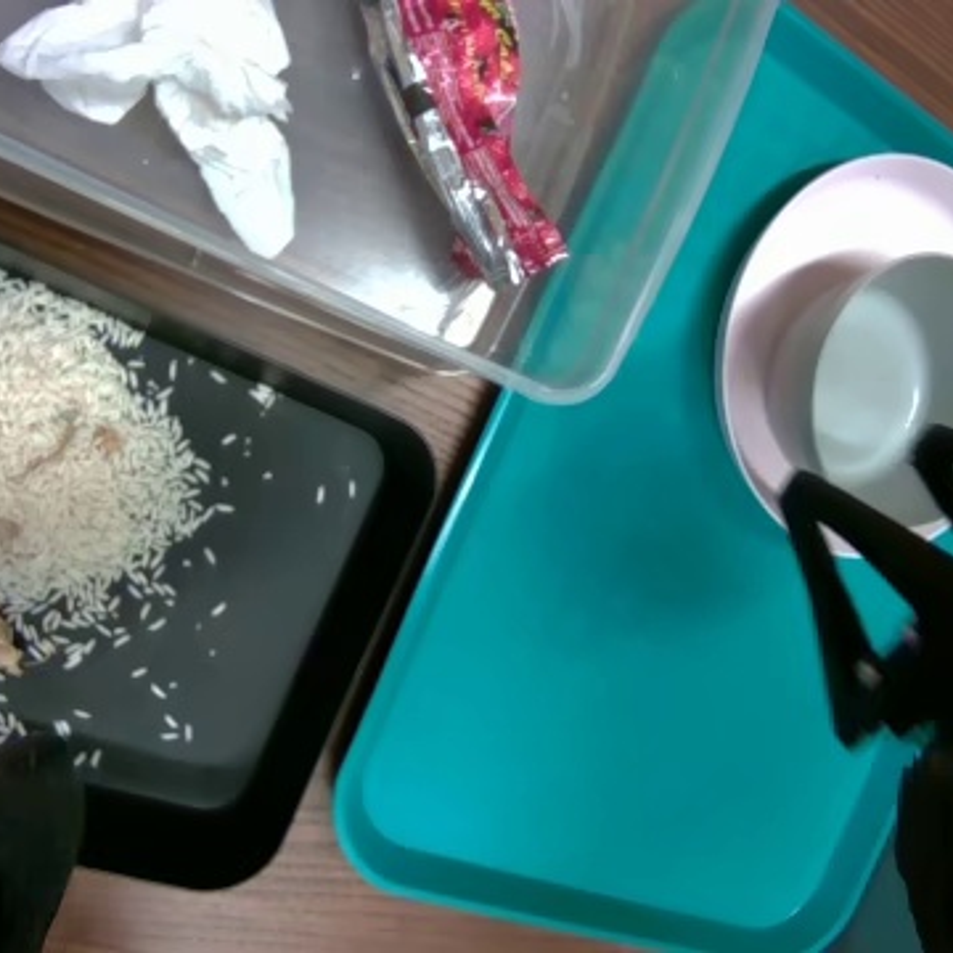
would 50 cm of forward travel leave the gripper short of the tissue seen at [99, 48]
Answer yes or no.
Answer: No
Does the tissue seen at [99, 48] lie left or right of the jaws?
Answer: Left
